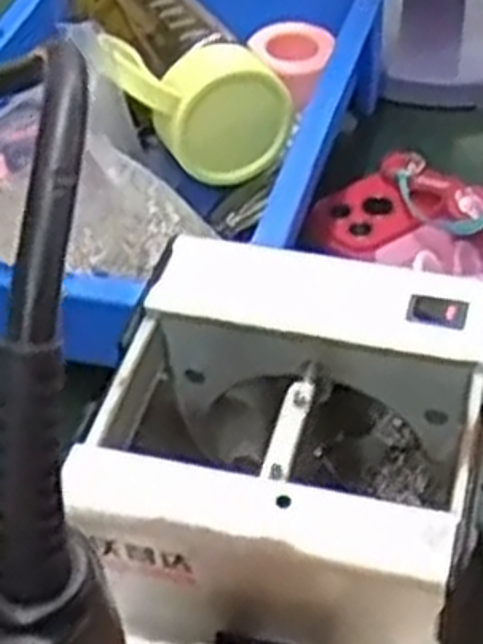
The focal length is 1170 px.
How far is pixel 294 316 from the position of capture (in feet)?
1.331

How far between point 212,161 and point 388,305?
0.214 m

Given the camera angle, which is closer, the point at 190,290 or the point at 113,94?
the point at 190,290

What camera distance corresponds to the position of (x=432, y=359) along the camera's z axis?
1.276ft

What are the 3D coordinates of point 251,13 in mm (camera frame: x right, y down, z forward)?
(5, -185, 694)

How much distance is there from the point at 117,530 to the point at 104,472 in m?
0.018

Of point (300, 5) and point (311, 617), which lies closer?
point (311, 617)

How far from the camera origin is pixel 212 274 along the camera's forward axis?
1.379 feet

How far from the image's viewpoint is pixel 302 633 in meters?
0.381

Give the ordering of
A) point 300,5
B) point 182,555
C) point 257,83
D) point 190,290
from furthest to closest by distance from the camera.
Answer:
point 300,5 → point 257,83 → point 190,290 → point 182,555

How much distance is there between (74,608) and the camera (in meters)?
0.189

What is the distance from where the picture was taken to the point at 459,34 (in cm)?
75.0

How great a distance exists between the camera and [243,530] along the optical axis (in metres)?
0.354

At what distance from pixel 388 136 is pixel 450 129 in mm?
41

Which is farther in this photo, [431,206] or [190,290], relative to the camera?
[431,206]

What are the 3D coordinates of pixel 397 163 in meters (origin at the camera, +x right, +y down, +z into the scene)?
(0.089, -0.090, 0.657)

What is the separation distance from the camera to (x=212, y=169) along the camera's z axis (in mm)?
599

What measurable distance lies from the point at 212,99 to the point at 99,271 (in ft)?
0.390

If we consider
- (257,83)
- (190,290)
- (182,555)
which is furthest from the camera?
(257,83)

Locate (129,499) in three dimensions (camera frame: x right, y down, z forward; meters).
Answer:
(-0.033, 0.053, 0.365)

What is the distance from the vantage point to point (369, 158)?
2.312 ft

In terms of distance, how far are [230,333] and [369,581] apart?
0.352 ft

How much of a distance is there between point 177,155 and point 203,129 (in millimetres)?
20
